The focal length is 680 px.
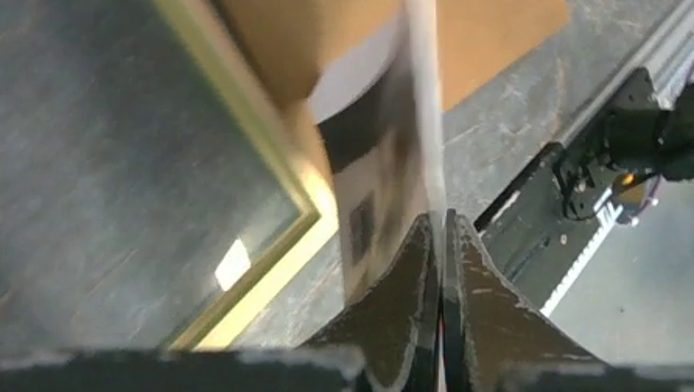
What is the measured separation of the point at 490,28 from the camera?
54.4 centimetres

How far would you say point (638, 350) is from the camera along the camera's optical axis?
0.74 m

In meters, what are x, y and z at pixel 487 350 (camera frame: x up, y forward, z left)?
(-0.017, 0.075, -0.016)

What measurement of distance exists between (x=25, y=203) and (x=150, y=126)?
7.3cm

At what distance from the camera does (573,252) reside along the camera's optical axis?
657 mm

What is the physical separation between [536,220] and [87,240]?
1.273 feet

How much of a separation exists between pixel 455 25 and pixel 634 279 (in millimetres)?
392

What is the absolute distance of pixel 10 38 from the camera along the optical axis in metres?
0.36

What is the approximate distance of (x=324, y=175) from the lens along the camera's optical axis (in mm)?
456

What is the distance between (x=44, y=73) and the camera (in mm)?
369

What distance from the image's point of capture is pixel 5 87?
35.9cm

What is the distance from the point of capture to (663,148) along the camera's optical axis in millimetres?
602

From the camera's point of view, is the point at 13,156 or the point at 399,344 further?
the point at 13,156

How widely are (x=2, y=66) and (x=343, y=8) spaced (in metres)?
0.21

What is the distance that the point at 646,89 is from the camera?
2.338ft

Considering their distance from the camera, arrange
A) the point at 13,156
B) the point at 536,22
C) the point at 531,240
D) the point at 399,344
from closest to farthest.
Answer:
the point at 399,344 → the point at 13,156 → the point at 536,22 → the point at 531,240

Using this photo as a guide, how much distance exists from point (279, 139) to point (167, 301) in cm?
11.5

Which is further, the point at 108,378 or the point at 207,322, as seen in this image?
the point at 207,322

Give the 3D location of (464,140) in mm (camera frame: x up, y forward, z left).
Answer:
(47, 558, -100)

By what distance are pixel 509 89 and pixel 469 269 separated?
51.0 centimetres

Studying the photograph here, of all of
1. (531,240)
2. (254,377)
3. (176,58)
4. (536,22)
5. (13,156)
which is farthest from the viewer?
(531,240)

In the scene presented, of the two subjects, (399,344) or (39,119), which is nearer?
(399,344)

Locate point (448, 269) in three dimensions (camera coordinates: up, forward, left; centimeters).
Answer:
(-1.1, 10.6, -1.6)
